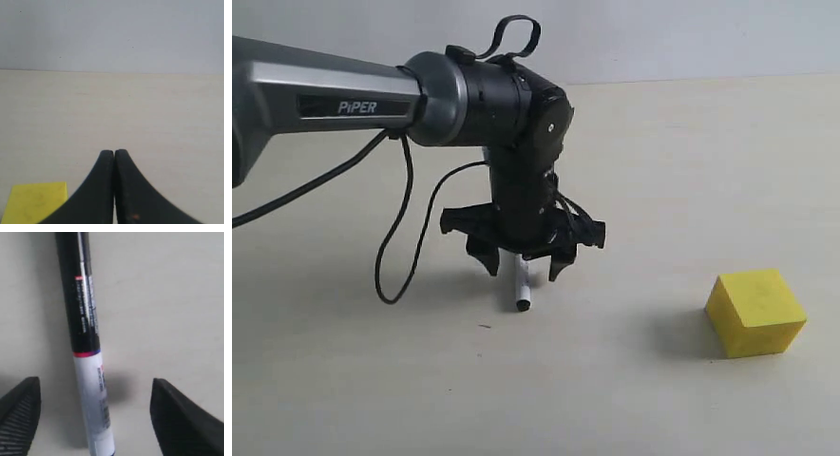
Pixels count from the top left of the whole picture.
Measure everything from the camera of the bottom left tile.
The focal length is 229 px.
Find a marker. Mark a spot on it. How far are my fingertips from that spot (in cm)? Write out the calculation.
Where the fingertips would meet: pixel (98, 394), depth: about 12.0 cm
Marker: pixel (87, 348), depth: about 11.1 cm
Forward = object depth - fingertip depth = 11.1 - 12.0 = -0.9 cm
Right of the fingertips: about -0.6 cm
Down from the fingertips: about -2.4 cm
Straight-line distance = sqrt(forward^2 + right^2 + down^2) = sqrt((-0.9)^2 + (-0.6)^2 + (-2.4)^2) = 2.6 cm
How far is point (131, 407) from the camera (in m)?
0.14
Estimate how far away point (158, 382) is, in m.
0.11
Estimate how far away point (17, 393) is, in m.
0.10
